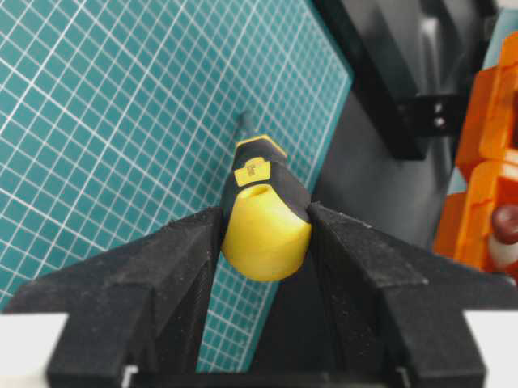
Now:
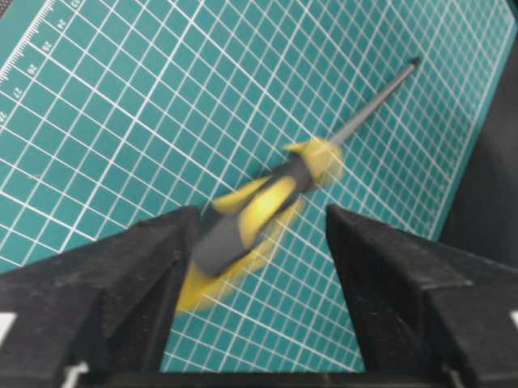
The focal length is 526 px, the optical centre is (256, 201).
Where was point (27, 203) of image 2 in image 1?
out of view
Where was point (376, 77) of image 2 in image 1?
[218, 128]
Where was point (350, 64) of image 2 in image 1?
[192, 117]
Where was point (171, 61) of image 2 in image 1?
[11, 120]
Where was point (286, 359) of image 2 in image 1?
out of view
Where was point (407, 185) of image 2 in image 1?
hidden
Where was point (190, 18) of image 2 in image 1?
[31, 80]
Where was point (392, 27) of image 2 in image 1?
[231, 85]
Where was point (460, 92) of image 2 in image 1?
[299, 139]
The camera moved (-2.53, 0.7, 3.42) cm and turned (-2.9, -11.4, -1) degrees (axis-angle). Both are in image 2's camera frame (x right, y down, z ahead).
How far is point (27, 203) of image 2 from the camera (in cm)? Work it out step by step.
Match in image 1: out of view, so can't triangulate
Estimated depth ≈ 18.3 cm
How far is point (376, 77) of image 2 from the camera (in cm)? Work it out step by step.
Match in image 1: (218, 128)
Lens distortion: small
Without the rotation = (218, 128) rotated by (2.9, 11.4, 1) degrees = (325, 100)
Parallax in x = 325 - 376 = -51 px
Pixels from centre = 325 - 256 = 69 px
Depth = (focal length · move right - pixels from centre · move ahead) / parallax = (526 · (-2.53) - 69 · 3.42) / (-51) = (-1330.78 - 235.98) / (-51) = -1566.76 / (-51) = 30.7 cm
